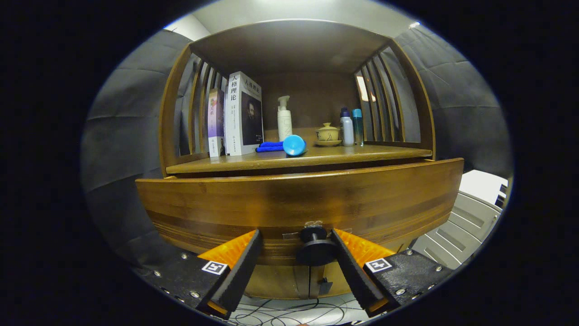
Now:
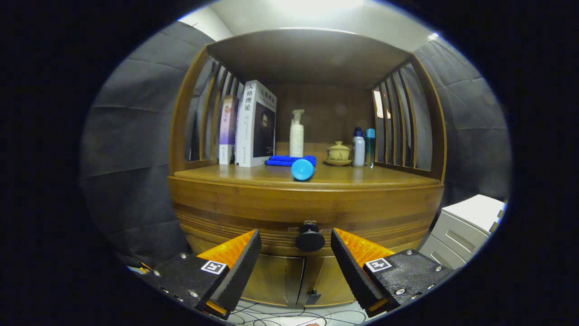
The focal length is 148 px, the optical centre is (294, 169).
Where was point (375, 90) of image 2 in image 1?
[358, 75]
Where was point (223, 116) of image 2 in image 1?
[209, 109]
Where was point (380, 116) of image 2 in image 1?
[365, 99]
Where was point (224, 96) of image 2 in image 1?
[208, 90]
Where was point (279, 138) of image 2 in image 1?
[267, 126]
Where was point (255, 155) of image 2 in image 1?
[245, 143]
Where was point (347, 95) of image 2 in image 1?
[330, 80]
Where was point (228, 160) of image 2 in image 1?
[219, 151]
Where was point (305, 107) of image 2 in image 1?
[290, 94]
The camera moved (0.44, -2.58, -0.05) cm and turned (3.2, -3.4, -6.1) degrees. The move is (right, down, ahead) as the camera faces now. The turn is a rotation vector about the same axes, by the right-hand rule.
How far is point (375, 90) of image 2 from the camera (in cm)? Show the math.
Match in image 1: (358, 75)
Lens distortion: too large to triangulate
Depth by eye ≈ 44.7 cm
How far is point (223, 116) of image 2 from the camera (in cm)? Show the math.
Match in image 1: (209, 109)
Lens distortion: too large to triangulate
Depth by eye ≈ 37.3 cm
